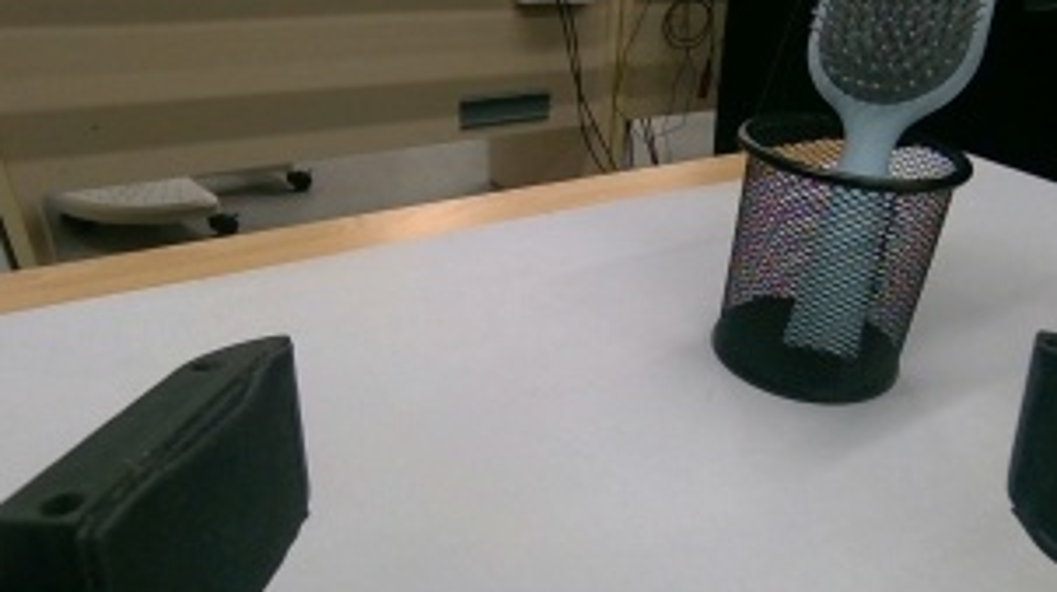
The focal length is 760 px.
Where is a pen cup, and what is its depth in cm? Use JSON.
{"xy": [834, 232], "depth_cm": 27.8}
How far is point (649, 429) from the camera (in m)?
0.294
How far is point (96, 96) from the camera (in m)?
1.199
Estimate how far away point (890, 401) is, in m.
0.319
